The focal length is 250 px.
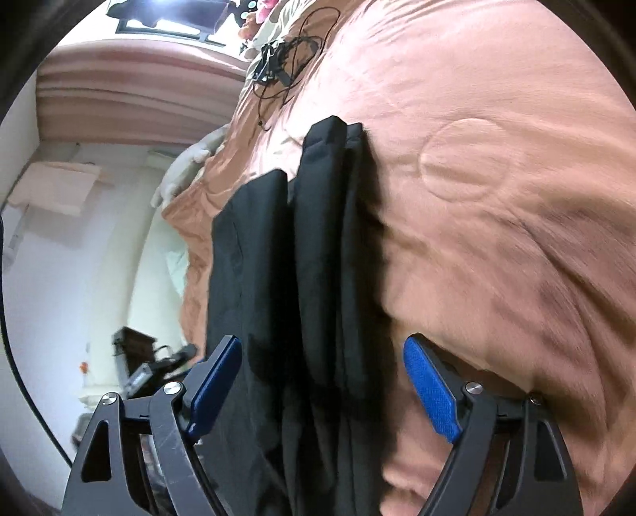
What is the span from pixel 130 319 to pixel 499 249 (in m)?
1.535

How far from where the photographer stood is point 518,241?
6.8 cm

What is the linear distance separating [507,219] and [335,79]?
316mm

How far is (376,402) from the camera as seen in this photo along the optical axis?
10.7 centimetres

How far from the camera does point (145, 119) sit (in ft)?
3.741

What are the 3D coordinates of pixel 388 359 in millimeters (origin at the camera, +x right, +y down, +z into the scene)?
(34, 44, 114)

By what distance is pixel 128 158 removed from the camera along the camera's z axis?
1368 mm

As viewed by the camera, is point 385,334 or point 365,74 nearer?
point 385,334

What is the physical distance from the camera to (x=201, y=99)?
115.4cm

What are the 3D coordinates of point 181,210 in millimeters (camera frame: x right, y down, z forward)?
(-686, -306, 1030)

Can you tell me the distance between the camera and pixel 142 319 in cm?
108.6

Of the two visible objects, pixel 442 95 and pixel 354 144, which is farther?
pixel 354 144

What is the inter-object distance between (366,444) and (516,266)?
0.105 meters

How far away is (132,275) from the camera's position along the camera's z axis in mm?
1157

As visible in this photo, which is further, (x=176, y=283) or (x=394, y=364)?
(x=176, y=283)

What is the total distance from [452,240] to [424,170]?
0.046 meters

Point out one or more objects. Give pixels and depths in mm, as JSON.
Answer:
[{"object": "black garment", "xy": [318, 254], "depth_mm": 127}]

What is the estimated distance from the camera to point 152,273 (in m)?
1.205
